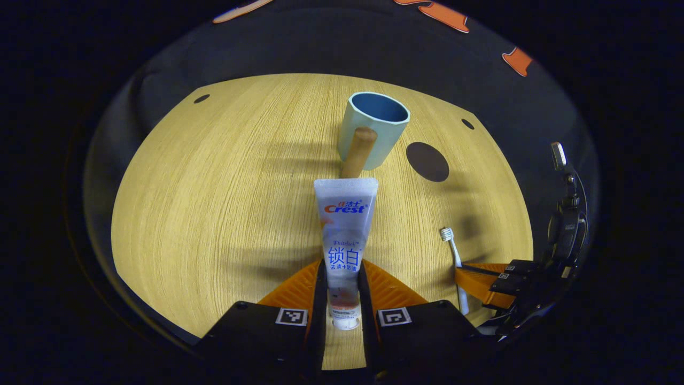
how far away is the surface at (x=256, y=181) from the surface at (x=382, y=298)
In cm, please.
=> ~22.5cm
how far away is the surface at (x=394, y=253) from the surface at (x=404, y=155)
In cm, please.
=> ~19.3cm
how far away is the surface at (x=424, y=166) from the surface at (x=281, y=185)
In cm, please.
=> ~24.7cm
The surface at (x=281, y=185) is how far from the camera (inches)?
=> About 9.0in.
